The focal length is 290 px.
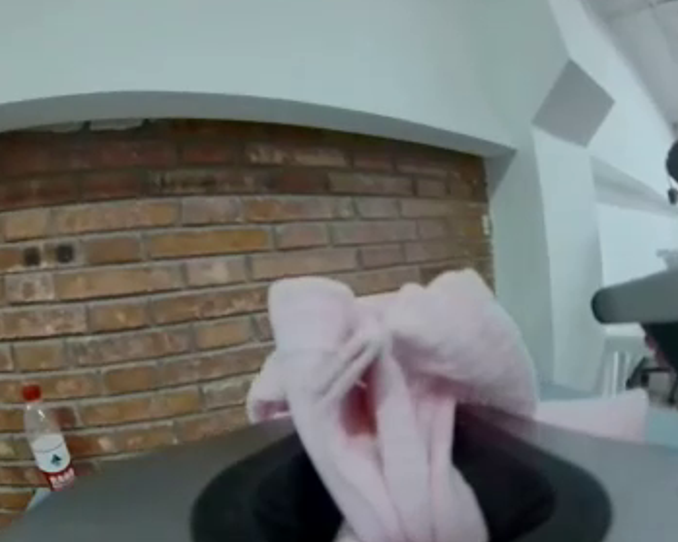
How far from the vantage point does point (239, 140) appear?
57.1 centimetres

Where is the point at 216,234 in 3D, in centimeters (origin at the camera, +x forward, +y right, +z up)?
(55.8, -23.8, 7.0)

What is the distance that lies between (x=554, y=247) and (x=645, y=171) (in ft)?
5.900

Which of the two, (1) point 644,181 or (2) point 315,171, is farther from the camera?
(1) point 644,181

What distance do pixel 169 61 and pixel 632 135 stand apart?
2445 mm

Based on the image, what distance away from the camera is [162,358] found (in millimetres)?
515

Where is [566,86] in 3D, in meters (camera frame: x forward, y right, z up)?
(0.583, 0.620, 0.526)

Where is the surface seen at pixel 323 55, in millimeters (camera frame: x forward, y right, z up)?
(489, -42, 413)

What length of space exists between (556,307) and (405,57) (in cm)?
76.9

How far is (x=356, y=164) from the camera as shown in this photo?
0.671 metres

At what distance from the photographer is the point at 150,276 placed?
0.512 meters

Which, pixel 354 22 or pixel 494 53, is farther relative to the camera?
pixel 494 53

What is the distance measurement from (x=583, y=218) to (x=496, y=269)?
0.359 meters

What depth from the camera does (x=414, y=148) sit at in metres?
0.736

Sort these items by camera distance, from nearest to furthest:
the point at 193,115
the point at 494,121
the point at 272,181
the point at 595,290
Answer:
1. the point at 193,115
2. the point at 272,181
3. the point at 494,121
4. the point at 595,290

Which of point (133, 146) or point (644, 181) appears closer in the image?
point (133, 146)

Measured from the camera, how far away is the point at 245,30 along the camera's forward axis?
0.433 meters

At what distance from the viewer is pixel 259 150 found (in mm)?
587

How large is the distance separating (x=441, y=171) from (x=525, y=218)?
0.284m

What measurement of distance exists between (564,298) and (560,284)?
0.159 ft

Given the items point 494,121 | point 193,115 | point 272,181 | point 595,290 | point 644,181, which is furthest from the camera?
point 644,181

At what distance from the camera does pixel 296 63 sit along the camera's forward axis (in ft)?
1.543

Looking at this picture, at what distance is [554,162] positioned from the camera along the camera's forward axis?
2.305 feet
